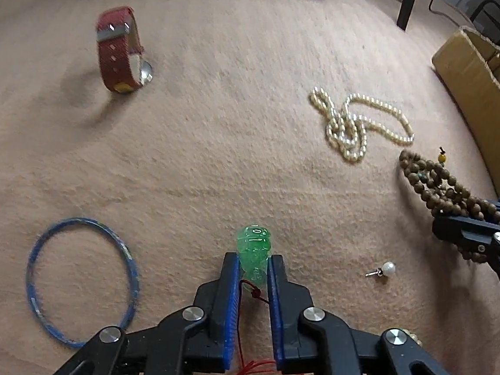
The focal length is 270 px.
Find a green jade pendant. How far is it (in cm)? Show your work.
Position in the image: (254, 246)
Opposite edges: (253, 225), (253, 283)
Size in the image = 283 - 225 = 58 px
True size ≈ 2.8 cm
Distance from the camera = focal length · true size / size in the image = 270 · 2.8 / 58 = 13.0 cm
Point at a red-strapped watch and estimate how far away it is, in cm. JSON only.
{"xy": [125, 73], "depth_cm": 12.8}
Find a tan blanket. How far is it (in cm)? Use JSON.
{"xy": [26, 143], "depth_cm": 13.2}
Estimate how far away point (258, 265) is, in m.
0.117
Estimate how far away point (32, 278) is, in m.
0.107
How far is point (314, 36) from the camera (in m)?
0.209
